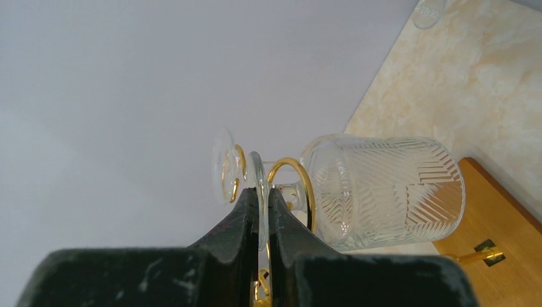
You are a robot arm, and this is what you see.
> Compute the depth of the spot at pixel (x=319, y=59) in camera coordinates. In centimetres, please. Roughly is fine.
approximately 47 cm
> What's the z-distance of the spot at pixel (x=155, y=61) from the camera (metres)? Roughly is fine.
approximately 0.39 m
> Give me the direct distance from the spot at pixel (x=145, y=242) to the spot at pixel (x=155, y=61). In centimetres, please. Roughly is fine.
approximately 48 cm
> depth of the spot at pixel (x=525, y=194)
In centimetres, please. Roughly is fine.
approximately 32 cm
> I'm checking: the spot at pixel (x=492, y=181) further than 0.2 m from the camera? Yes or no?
yes
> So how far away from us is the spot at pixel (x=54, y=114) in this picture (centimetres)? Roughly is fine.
approximately 40 cm
